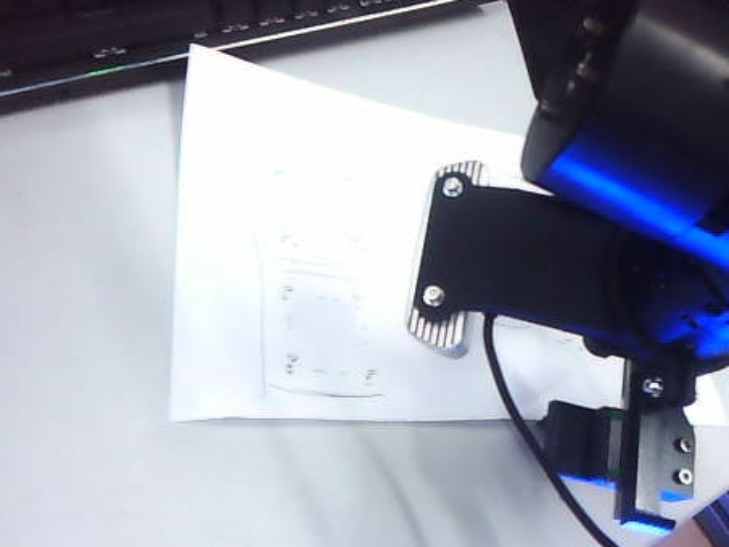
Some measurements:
### How much extra distance from the camera does the point at (x=377, y=176) have compared with the point at (x=132, y=312)? Tell me briefly.
3.6 inches more distance.

### How much extra distance from the camera does the point at (x=87, y=95) have compared with the point at (x=58, y=522)? Tell me briefly.
4.6 inches more distance.

### How much extra distance from the camera does the sheet at (x=293, y=243) have compared with the point at (x=76, y=385)? Tell me briefly.
2.8 inches more distance.

### What is the depth value of the point at (x=522, y=483)? Tell me briefly.
13.0 inches.

### How long would a straight line from the sheet at (x=293, y=243) to the point at (x=87, y=95) be? Tell me briefly.
Somewhere around 5.0 inches.

### How far off is the point at (x=541, y=398) from whoever took this picture? Tell me briefly.
Somewhere near 14.2 inches.

